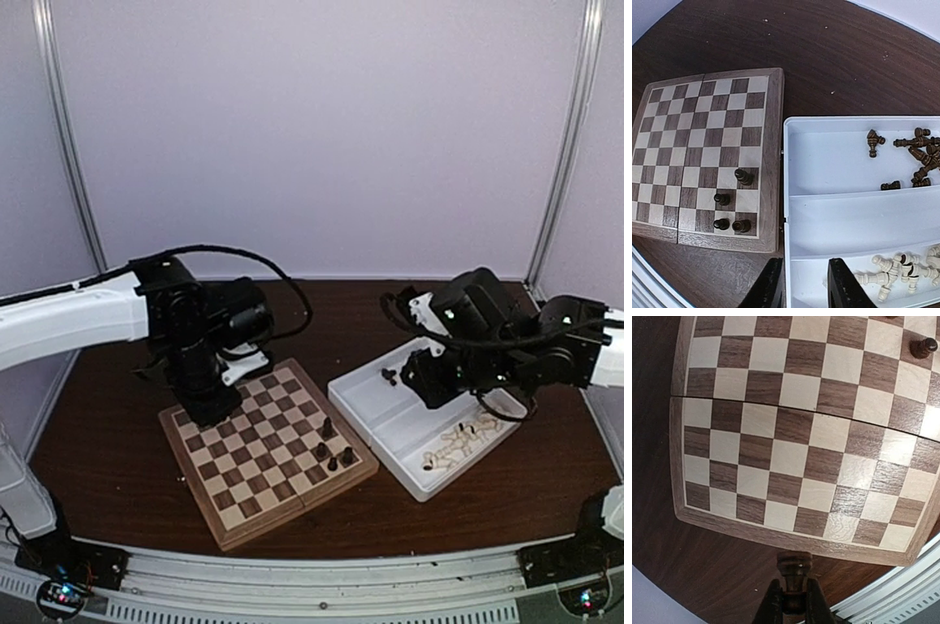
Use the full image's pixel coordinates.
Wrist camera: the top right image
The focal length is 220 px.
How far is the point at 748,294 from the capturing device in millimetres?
64

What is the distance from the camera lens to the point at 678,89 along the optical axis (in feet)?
1.174

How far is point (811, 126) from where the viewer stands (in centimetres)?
30.9

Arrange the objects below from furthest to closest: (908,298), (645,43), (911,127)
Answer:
(645,43)
(911,127)
(908,298)

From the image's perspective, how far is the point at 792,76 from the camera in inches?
14.59

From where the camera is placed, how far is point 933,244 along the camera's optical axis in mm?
233

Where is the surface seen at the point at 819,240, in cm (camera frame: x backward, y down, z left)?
(-27.4, 11.6, -4.3)

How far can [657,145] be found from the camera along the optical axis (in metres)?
0.323

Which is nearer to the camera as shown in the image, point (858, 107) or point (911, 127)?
point (911, 127)

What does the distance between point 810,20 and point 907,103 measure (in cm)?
27.8

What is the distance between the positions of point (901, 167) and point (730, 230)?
26.1 cm

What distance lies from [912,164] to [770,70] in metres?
0.276

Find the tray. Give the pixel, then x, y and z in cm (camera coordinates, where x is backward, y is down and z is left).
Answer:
(876, 218), at (-27.5, 9.1, -12.4)

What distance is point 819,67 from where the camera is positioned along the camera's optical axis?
37.3cm

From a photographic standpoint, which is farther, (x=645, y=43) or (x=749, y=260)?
(x=645, y=43)

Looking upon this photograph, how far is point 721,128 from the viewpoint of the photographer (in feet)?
1.049

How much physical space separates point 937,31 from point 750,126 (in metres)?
0.494

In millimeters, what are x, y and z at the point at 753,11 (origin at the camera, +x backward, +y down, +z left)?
(-454, -350, 86)
